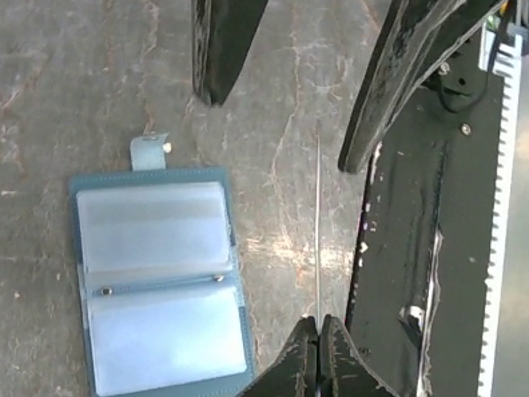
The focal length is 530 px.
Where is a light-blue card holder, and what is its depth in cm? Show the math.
Location: (167, 338)
Endpoints: (79, 283), (236, 263)
Apparent span = sqrt((236 - 79)^2 + (283 - 263)^2) = 158 px
True span: about 10.2 cm
Depth = focal length * true span / apparent span = 530 * 10.2 / 158 = 34.2 cm
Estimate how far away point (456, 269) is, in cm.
42.3
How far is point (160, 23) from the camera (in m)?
0.38
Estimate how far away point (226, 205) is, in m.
0.37
